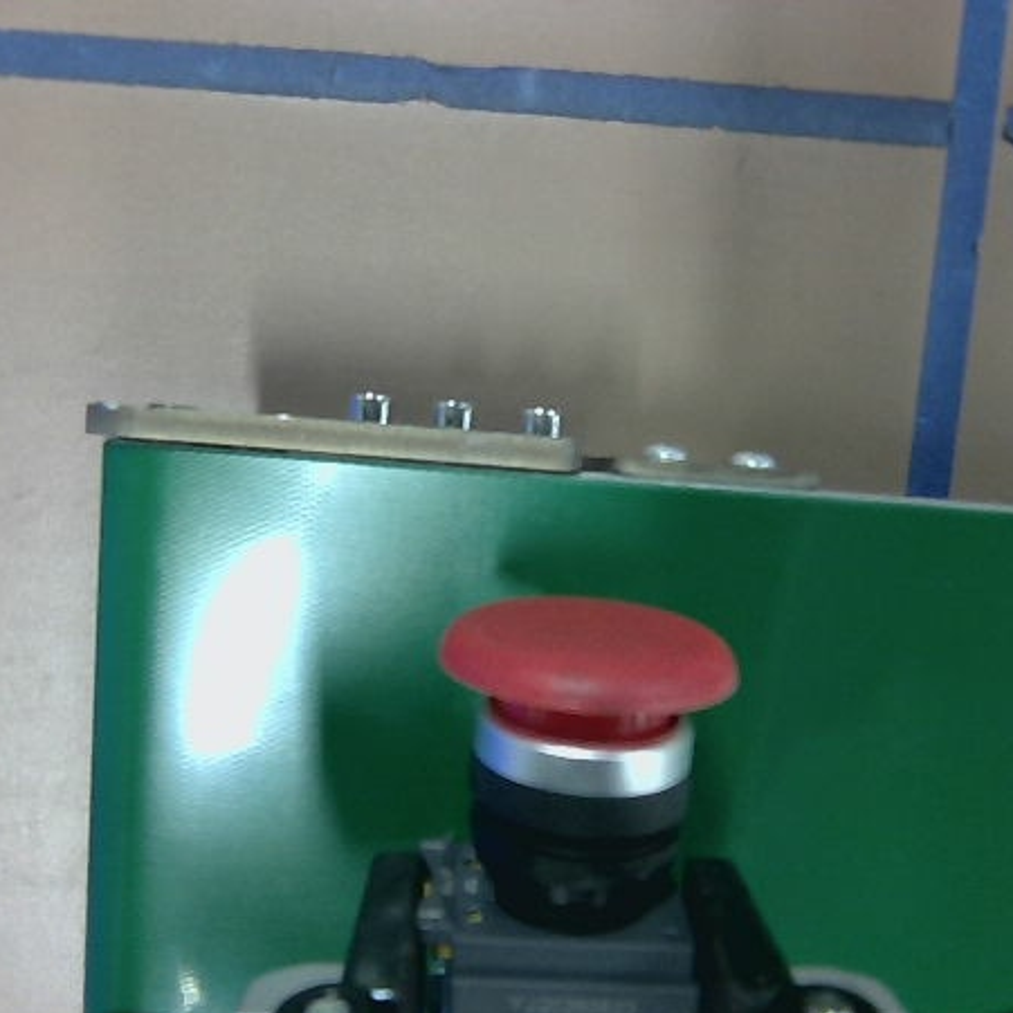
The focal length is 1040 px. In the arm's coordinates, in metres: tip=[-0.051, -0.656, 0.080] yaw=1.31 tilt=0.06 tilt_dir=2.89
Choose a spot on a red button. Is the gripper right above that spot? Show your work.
Red button: at (573, 668)
Going straight down, the gripper lands at: (567, 916)
Gap right in the image ≈ 0.000 m
Gap up in the image ≈ 0.043 m
Image right, in the arm's axes = (cos(yaw), sin(yaw)) = (cos(1.31), sin(1.31)) = (0.258, 0.966)
Image up, in the arm's axes = (-sin(yaw), cos(yaw)) = (-0.966, 0.258)
Move = gap right * image right + gap up * image up = 0.000 * (0.258, 0.966) + 0.043 * (-0.966, 0.258) = (-0.042, 0.011) m
Goal = tip + move = (-0.051, -0.656) + (-0.042, 0.011) = (-0.093, -0.645) m
Length of the move = sqrt((-0.042)^2 + 0.011^2) = 0.043 m
Lined up (within 0.02 m)? 0.043 >= 0.02, so no
